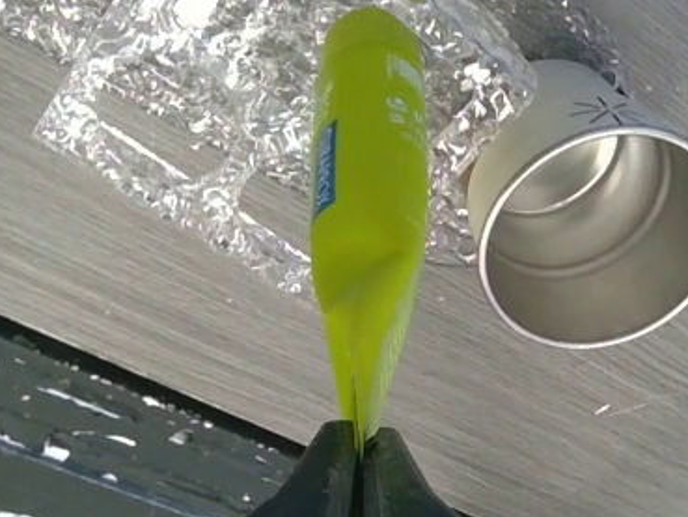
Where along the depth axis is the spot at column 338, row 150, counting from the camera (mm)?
163mm.
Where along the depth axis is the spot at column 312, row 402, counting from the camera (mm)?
386mm.
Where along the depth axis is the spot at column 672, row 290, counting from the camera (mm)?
263mm.
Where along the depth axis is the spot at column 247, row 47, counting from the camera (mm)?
215mm.
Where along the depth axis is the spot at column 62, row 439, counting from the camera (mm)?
390mm.
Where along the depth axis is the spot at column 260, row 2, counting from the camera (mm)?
209mm.
